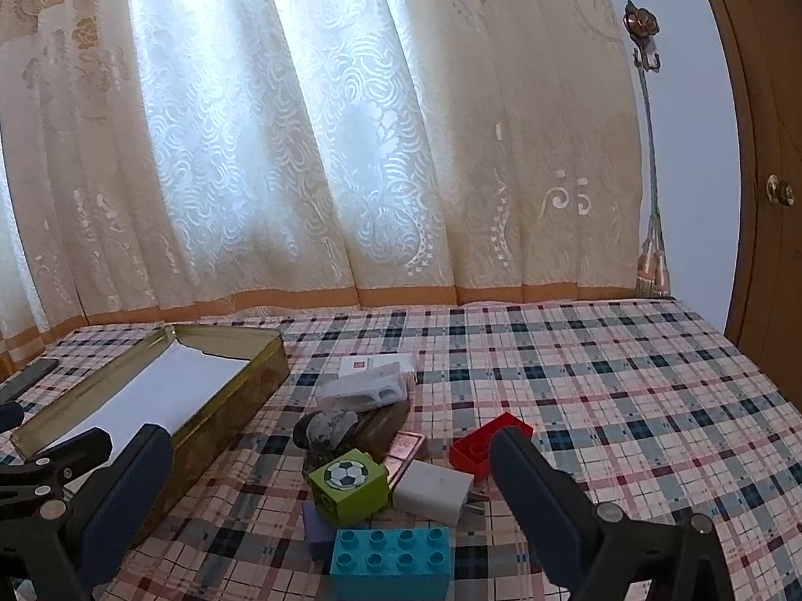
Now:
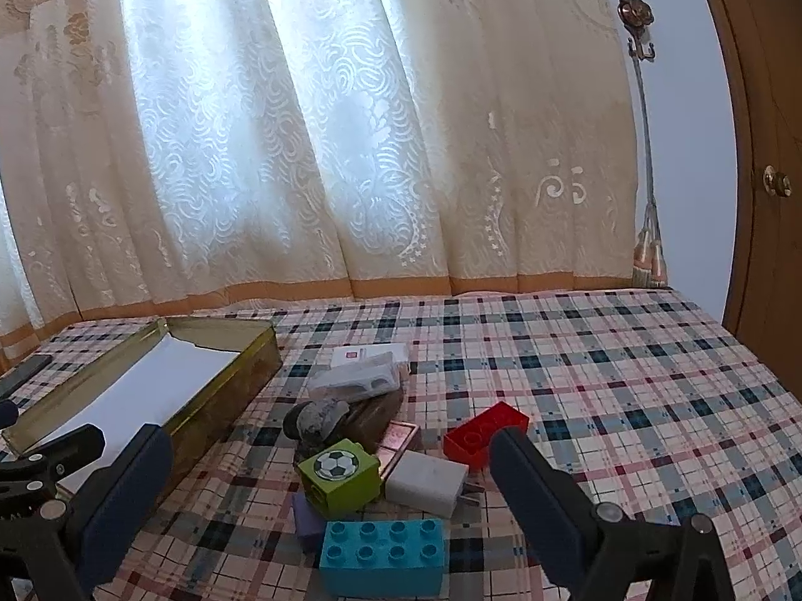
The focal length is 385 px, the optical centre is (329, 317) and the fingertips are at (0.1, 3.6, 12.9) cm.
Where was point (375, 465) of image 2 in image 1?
[383, 474]
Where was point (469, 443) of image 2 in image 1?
[475, 453]
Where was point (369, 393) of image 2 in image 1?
[377, 403]
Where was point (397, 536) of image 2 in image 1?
[405, 544]
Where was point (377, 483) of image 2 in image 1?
[385, 492]
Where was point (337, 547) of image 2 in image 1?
[347, 554]
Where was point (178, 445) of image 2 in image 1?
[187, 453]
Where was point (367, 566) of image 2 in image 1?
[376, 573]
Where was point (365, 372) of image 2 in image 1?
[372, 382]
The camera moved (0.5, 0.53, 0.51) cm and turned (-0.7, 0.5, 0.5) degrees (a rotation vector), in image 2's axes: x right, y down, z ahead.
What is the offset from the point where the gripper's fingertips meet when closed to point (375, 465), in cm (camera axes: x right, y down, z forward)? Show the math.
Same point in image 1: (383, 474)
Lens distortion: small
Without the rotation = (383, 474) rotated by (0.7, -0.5, -0.5) degrees = (381, 468)
Parallax in x = 381 − 375 = 6 px, too small to triangulate
Estimated depth ≈ 21.6 cm
Right of the camera ≈ 2.7 cm
Down from the camera ≈ 8.8 cm
Offset = (right, down, depth) − fingertips = (2.7, 8.8, 21.6) − (0.1, 3.6, 12.9) = (2.6, 5.2, 8.7) cm
Is that point where the fingertips would close? no
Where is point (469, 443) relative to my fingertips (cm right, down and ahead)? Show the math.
Same point in image 1: (475, 453)
Lens distortion: too large to triangulate
Estimated depth ≈ 26.2 cm
Right of the camera ≈ 10.4 cm
Down from the camera ≈ 9.4 cm
Offset = (right, down, depth) − fingertips = (10.4, 9.4, 26.2) − (0.1, 3.6, 12.9) = (10.3, 5.8, 13.3) cm
Is that point where the fingertips would close? no
